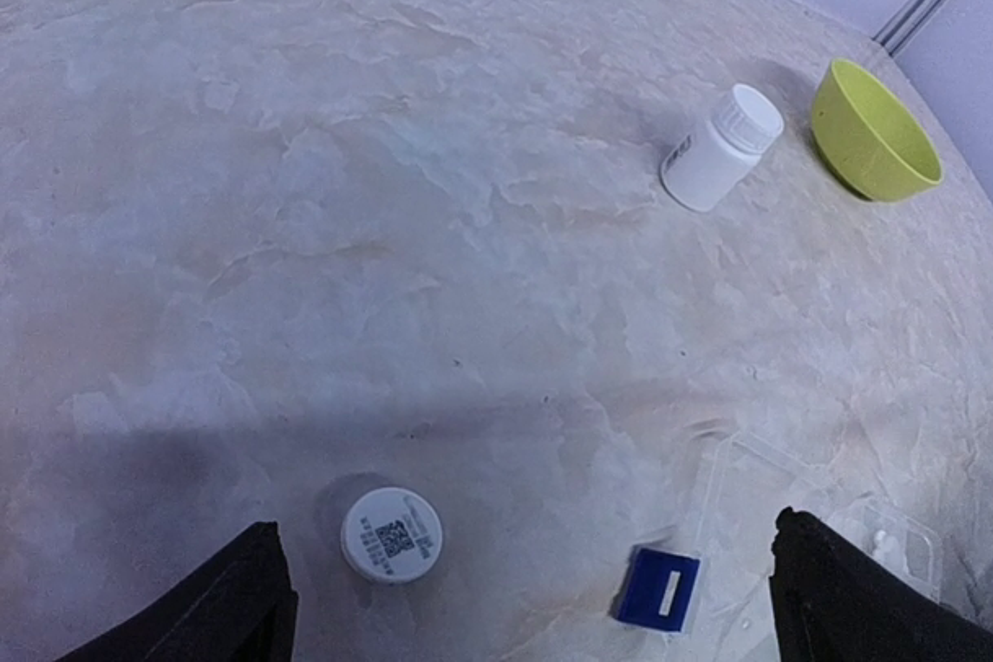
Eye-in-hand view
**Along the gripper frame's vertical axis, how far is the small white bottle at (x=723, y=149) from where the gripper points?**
up 3.1 cm

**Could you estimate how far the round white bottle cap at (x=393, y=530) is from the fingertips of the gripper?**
about 5.4 cm

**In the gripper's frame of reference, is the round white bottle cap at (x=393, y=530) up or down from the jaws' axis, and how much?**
down 3.1 cm

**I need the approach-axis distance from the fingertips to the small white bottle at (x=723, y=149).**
about 17.0 cm

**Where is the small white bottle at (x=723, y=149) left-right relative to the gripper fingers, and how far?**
right 8.5 cm

